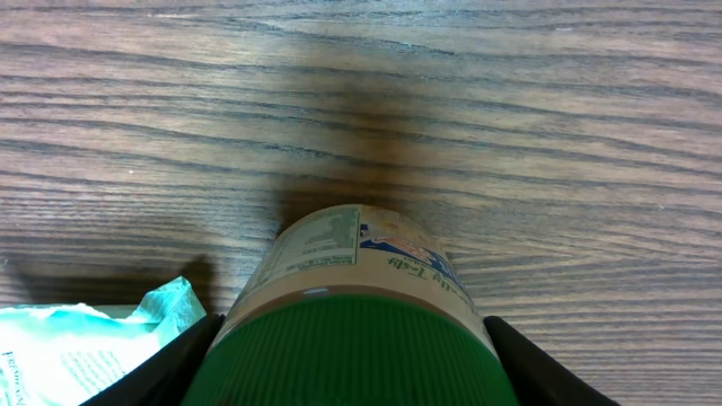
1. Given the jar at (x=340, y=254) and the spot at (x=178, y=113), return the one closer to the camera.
The jar at (x=340, y=254)
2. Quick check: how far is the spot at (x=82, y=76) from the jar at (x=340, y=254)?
About 10.2 cm
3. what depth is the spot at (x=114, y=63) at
About 11.1 cm
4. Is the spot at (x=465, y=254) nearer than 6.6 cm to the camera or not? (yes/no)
No
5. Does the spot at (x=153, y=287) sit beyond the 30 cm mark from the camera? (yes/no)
No
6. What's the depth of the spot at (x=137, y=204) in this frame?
About 12.5 cm
